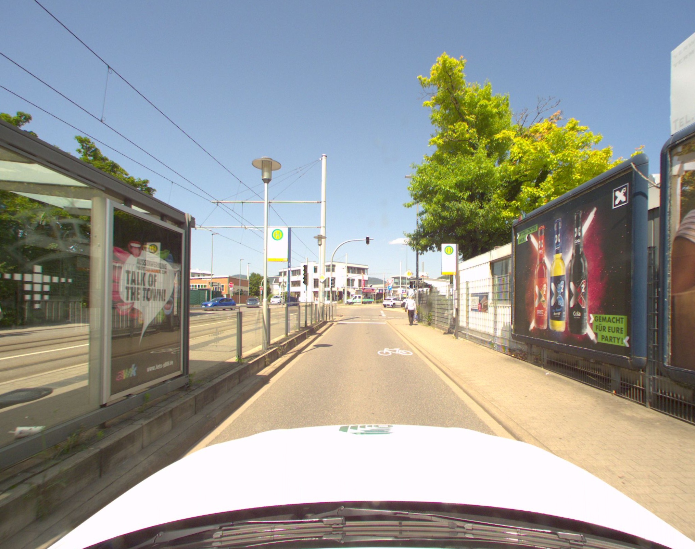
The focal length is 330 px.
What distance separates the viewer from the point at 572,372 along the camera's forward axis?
19.0 ft

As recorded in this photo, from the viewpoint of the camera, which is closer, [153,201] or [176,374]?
[153,201]

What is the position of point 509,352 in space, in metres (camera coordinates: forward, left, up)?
(8.17, -4.16, -1.97)

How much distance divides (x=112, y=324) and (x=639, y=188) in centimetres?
696

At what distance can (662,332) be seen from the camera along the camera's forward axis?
375cm

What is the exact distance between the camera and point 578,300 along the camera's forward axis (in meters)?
5.40

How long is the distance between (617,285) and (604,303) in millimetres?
373

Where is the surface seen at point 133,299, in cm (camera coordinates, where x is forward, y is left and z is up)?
(348, 217, -27)

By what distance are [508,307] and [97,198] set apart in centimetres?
825

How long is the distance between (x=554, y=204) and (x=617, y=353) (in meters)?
3.02

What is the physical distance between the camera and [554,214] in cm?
634

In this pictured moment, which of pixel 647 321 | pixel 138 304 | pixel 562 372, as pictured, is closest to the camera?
pixel 138 304

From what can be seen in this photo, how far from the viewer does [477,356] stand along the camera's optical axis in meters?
7.96

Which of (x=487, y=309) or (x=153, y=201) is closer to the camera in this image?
(x=153, y=201)

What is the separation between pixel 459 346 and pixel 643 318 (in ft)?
19.1

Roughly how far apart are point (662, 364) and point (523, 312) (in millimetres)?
3536

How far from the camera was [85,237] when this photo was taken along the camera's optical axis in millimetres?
2970

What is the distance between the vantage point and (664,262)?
3.83 metres

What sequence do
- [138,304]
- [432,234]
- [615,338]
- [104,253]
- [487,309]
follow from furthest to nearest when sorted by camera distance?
[432,234]
[487,309]
[615,338]
[138,304]
[104,253]

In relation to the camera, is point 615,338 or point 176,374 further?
point 615,338

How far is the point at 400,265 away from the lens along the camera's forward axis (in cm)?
7225

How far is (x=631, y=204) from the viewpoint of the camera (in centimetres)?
434

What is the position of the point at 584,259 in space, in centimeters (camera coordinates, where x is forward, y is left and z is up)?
(532, -392, 24)
